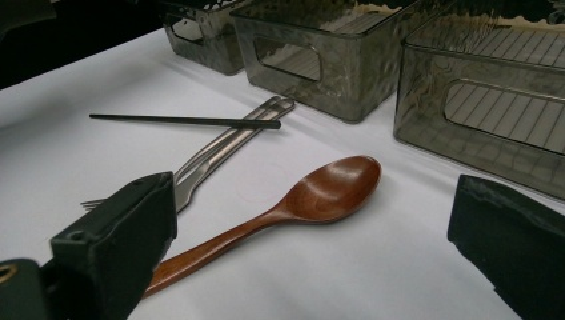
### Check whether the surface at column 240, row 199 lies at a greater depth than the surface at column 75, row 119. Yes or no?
No.

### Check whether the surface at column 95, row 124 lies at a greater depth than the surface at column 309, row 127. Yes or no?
Yes.

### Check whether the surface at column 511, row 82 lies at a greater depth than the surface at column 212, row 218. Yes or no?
No.

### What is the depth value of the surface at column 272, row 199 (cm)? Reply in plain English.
Around 20.1 cm.

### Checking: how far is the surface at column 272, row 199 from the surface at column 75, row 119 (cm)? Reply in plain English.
Straight line: 28.4 cm.

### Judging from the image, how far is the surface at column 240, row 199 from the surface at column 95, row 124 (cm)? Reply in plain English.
I'd say 22.4 cm.

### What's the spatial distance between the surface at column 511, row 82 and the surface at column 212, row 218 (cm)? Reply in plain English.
Around 19.1 cm.

